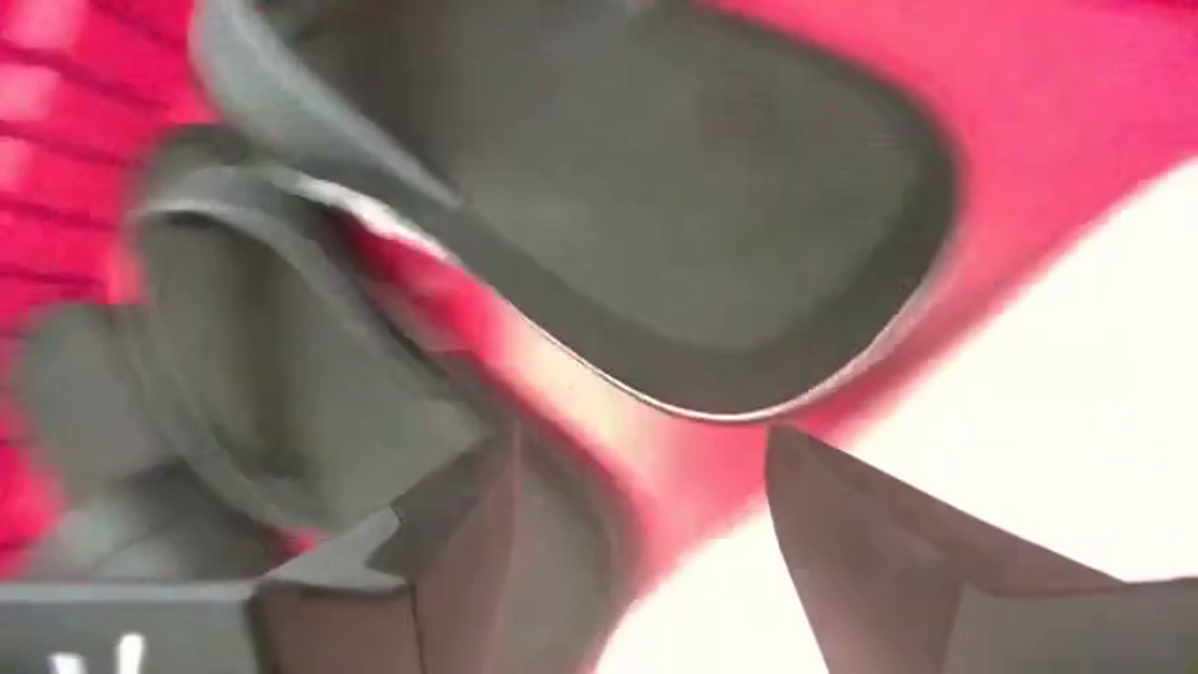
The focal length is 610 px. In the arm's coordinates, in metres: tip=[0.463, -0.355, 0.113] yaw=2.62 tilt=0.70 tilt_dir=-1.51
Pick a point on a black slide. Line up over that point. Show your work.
Black slide: pixel (654, 188)
Spot straight below the gripper: (743, 452)
Error right in the image ~ -0.018 m
Error up in the image ~ 0.078 m
Image right, in the arm's axes = (cos(yaw), sin(yaw)) = (cos(2.62), sin(2.62)) = (-0.867, 0.498)
Image up, in the arm's axes = (-sin(yaw), cos(yaw)) = (-0.498, -0.867)
Move = error right * image right + error up * image up = -0.018 * (-0.867, 0.498) + 0.078 * (-0.498, -0.867) = (-0.023, -0.077) m
Goal = tip + move = (0.463, -0.355) + (-0.023, -0.077) = (0.440, -0.432) m
Length of the move = sqrt((-0.023)**2 + (-0.077)**2) = 0.080 m
Already lined up (within 0.02 m)? 0.080 >= 0.02, so no
